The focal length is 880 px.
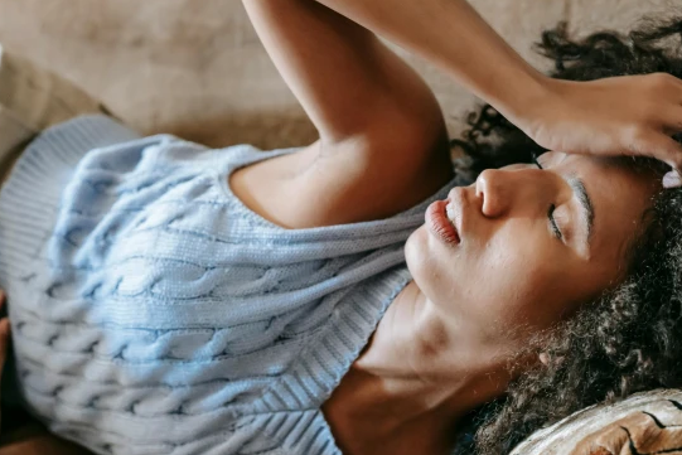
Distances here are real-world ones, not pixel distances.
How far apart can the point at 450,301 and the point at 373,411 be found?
24 cm

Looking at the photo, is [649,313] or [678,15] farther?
[678,15]

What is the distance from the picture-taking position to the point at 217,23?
4.54 ft

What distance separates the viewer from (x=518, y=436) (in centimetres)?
96

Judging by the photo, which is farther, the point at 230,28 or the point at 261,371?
the point at 230,28

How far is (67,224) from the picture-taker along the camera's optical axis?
118cm

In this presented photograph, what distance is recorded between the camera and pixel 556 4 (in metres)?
1.23

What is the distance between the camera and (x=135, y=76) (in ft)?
4.75

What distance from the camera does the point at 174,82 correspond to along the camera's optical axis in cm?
143

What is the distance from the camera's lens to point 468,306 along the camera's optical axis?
0.92 m

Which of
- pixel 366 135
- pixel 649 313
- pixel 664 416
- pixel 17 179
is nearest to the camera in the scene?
pixel 664 416

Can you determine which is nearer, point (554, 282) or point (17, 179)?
point (554, 282)

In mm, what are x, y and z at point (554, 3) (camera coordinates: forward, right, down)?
(1228, 290, -307)

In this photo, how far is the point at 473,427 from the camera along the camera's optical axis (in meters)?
1.09

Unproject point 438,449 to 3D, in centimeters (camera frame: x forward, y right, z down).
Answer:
(113, 12, 28)

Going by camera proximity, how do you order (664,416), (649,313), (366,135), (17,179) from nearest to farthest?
(664,416) < (649,313) < (366,135) < (17,179)

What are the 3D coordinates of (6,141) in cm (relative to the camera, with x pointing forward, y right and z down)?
(126, -48, -12)

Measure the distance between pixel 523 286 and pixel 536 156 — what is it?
0.22m

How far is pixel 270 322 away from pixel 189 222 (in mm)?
162

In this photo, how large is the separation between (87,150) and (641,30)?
30.8 inches

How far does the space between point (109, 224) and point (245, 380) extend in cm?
28

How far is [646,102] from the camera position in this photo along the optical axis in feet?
2.90

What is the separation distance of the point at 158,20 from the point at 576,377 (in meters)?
0.87
